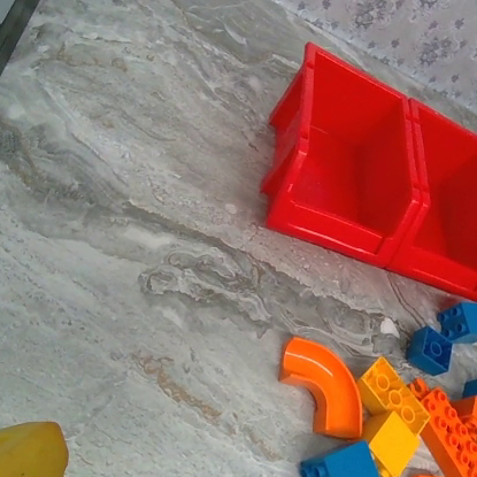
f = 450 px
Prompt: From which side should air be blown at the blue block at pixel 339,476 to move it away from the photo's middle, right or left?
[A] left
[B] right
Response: [A]

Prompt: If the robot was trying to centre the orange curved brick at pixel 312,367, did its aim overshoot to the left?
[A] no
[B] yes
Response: [B]

